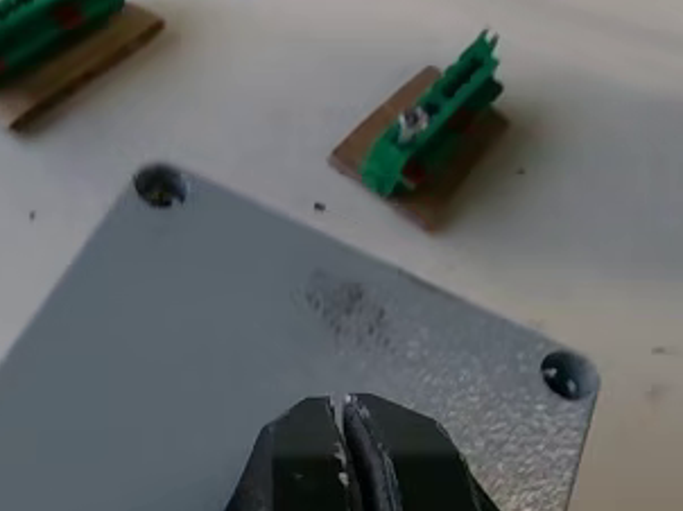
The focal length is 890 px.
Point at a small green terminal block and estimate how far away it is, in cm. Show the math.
Pixel: (417, 145)
Edge pixels: (418, 99), (458, 139)
Size in pixels = √((458 - 418)² + (139 - 99)²) = 57 px
True size ≈ 1.3 cm
Depth = focal length × true size / size in pixels = 890 × 1.3 / 57 = 20.3 cm
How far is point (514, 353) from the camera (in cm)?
11.7
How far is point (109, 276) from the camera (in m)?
0.12
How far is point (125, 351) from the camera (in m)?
0.11
